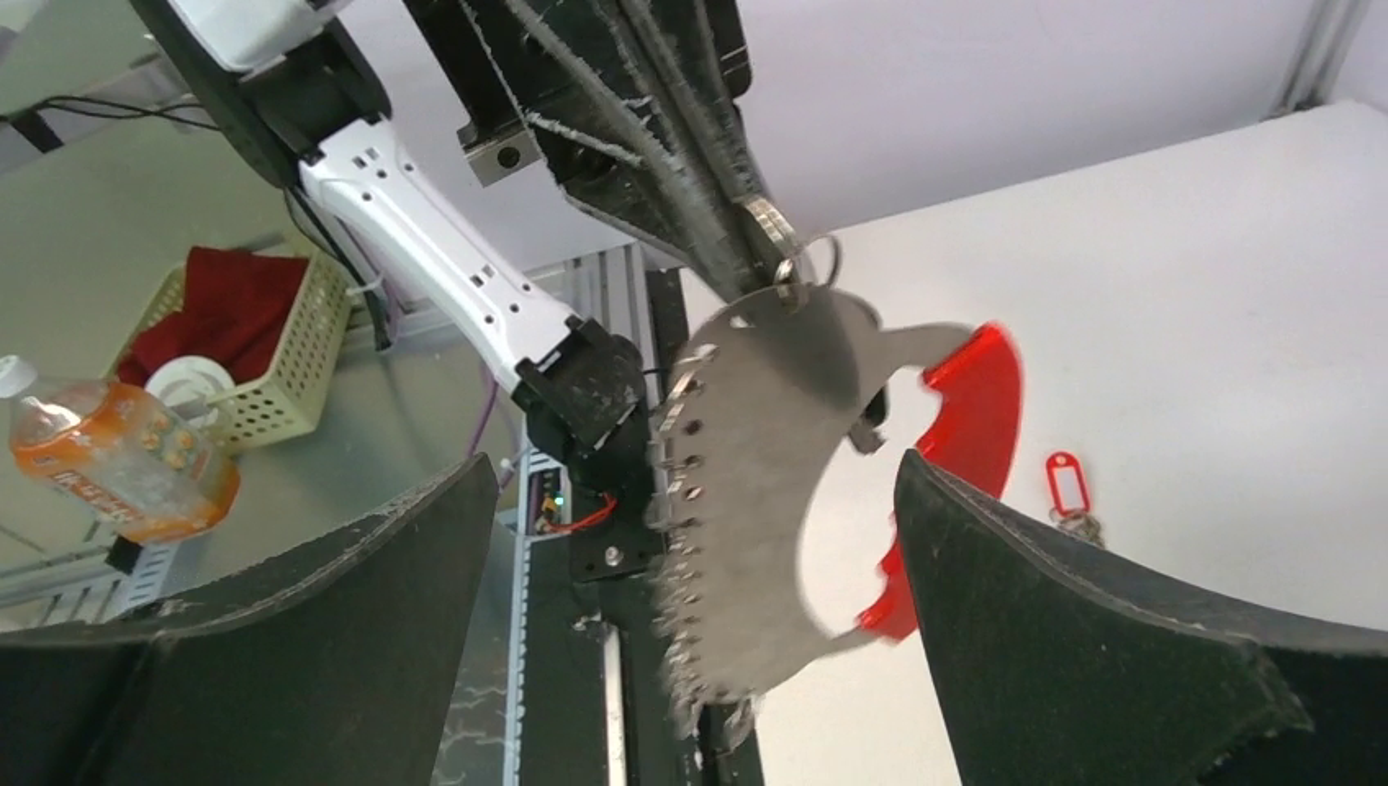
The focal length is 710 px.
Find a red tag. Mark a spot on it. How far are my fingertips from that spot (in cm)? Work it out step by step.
Where the fingertips would meet: pixel (692, 473), depth ≈ 14.9 cm
Red tag: pixel (1063, 465), depth ≈ 49.6 cm
Forward = object depth - fingertip depth = 49.6 - 14.9 = 34.7 cm
Right of the fingertips ≈ 25.8 cm
Down from the fingertips ≈ 3.5 cm
Total distance = sqrt(forward^2 + right^2 + down^2) = sqrt(34.7^2 + 25.8^2 + 3.5^2) = 43.4 cm
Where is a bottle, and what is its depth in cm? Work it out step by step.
Position in the image: (103, 442)
Opposite edges: (74, 497), (142, 391)
Size in pixels = sqrt((142 - 74)^2 + (497 - 391)^2) = 126 px
Physical size ≈ 9.8 cm
Distance = focal length * physical size / size in pixels = 710 * 9.8 / 126 = 55.2 cm
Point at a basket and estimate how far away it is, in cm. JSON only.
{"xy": [272, 408], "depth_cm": 66.5}
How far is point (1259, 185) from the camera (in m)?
0.650
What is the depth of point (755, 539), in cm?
15.0
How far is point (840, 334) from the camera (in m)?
0.136
